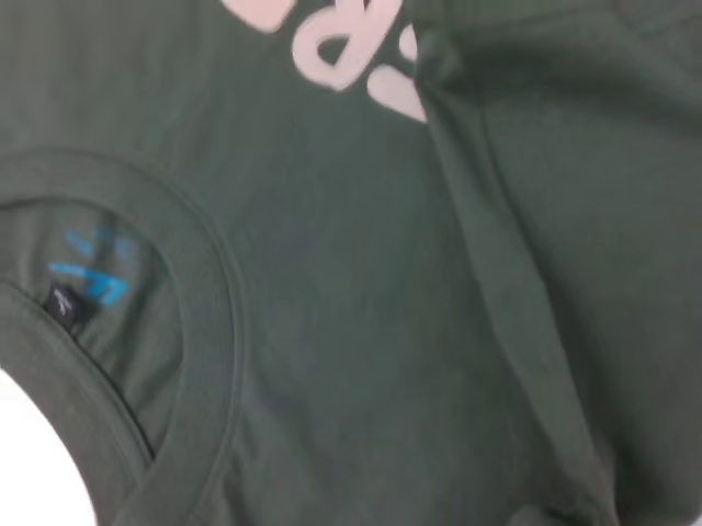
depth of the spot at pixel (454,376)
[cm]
23.7 centimetres
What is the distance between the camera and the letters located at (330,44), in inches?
10.5 inches
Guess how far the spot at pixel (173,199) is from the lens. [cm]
26.9 centimetres
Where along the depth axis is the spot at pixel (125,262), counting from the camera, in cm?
26.9 centimetres
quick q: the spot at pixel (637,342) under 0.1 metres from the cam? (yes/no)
no
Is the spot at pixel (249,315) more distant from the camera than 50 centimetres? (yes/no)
no
